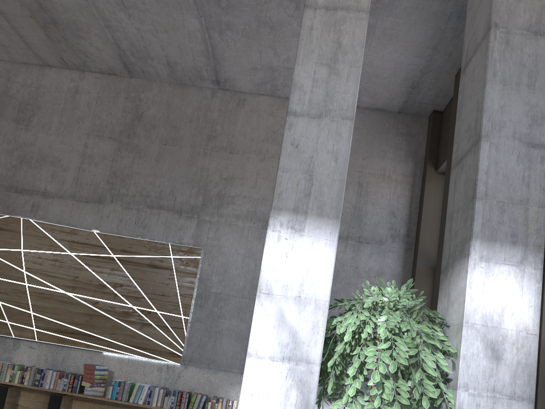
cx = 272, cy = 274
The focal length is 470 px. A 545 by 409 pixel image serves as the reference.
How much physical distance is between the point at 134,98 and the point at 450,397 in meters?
5.87

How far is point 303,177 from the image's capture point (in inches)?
107

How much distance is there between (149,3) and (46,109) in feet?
8.07

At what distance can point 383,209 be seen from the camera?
6.19 meters

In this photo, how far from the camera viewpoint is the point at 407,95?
598 cm

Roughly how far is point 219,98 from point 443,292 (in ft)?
15.6

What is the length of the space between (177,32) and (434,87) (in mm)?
3156

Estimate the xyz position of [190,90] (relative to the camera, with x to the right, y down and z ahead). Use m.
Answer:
(-1.15, -2.58, 6.55)

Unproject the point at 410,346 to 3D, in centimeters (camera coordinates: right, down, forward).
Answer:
(74, 39, 252)

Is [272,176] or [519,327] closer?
[519,327]

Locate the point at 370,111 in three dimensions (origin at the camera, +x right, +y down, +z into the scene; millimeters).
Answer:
(1352, -2247, 6426)

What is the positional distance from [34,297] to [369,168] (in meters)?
4.67

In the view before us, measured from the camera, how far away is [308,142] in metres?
2.75

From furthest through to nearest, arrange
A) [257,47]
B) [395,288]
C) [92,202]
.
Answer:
[92,202] > [257,47] > [395,288]

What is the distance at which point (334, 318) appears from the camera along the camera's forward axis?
2.75 metres

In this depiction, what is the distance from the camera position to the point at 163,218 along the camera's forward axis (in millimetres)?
6242

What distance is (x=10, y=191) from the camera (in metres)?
6.36

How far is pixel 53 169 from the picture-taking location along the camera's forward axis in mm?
6400

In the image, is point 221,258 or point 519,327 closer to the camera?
point 519,327

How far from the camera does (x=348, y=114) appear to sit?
2.77 meters

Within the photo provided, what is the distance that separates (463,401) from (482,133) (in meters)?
1.53

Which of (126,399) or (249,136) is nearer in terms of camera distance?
(126,399)

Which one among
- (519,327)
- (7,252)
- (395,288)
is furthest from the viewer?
(7,252)
